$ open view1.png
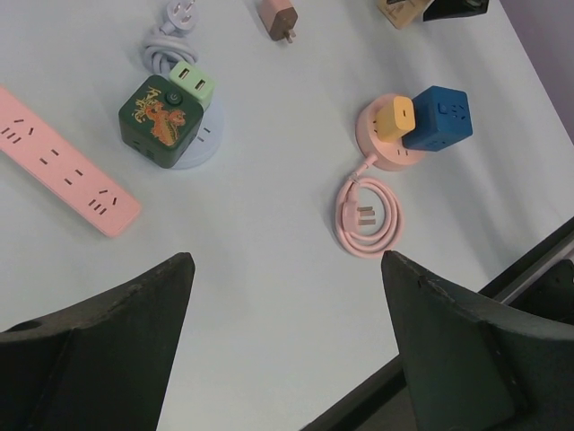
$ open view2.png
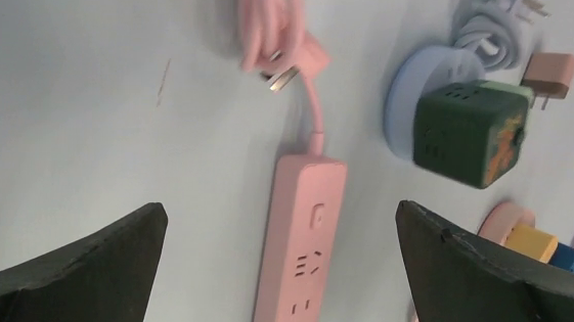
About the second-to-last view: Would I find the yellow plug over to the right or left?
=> right
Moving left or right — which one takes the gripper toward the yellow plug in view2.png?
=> right
